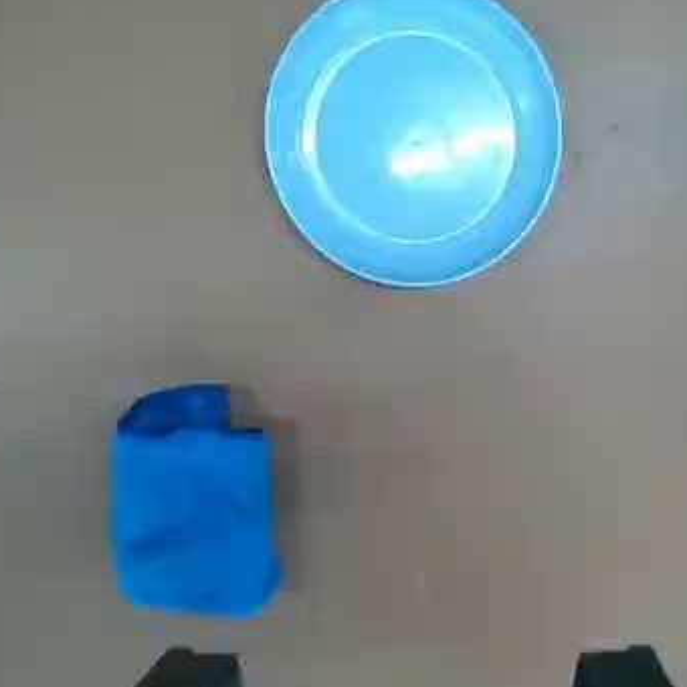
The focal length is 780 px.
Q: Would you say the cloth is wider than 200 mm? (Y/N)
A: N.
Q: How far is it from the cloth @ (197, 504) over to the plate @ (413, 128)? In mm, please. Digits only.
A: 306
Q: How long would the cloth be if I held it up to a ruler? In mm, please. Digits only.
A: 170
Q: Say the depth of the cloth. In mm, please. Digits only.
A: 562
